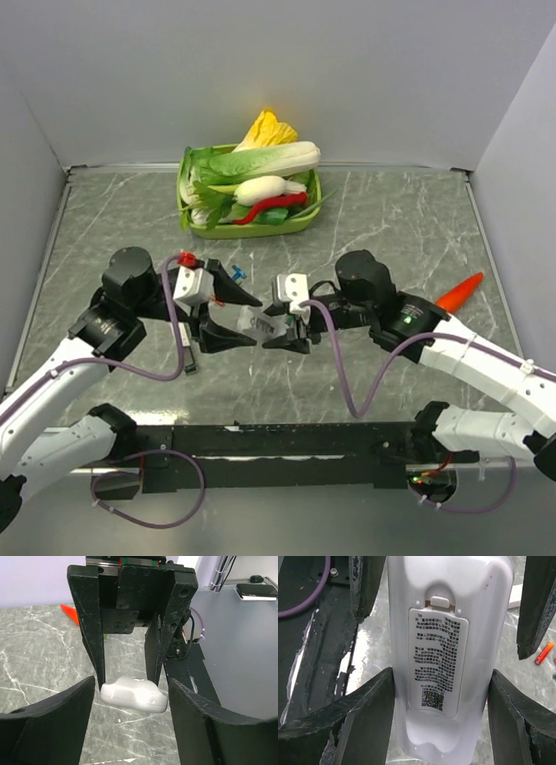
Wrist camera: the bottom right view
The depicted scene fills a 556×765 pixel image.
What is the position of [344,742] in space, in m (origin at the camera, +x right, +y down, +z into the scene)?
(-0.021, 0.023, 0.084)

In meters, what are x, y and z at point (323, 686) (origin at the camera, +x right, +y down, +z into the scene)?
(-0.123, 0.034, 0.384)

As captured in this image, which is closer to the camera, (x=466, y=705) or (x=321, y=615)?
(x=466, y=705)

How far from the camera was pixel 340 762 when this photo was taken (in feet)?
0.265

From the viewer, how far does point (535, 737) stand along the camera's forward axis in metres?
0.063

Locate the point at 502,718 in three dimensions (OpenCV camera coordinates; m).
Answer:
(0.032, 0.022, 0.102)

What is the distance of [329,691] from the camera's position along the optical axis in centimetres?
38.2

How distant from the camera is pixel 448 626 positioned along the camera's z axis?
0.106 m

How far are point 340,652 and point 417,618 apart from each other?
1.017 ft

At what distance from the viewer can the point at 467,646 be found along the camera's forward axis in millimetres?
108

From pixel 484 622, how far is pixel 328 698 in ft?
1.041

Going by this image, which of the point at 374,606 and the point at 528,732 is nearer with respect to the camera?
the point at 528,732

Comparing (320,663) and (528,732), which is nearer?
(528,732)

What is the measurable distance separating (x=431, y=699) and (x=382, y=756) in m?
0.033

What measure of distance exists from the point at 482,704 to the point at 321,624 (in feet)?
1.079

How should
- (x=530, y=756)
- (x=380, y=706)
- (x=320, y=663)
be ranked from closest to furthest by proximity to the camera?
(x=530, y=756) < (x=380, y=706) < (x=320, y=663)

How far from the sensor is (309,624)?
40.5cm

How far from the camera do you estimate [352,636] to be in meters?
0.407

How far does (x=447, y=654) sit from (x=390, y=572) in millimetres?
39

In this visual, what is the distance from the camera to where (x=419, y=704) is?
0.449 ft

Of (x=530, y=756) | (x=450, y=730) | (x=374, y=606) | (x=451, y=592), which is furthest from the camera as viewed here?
(x=374, y=606)

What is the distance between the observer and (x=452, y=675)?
11.9cm

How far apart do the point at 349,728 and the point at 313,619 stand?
1.162 feet
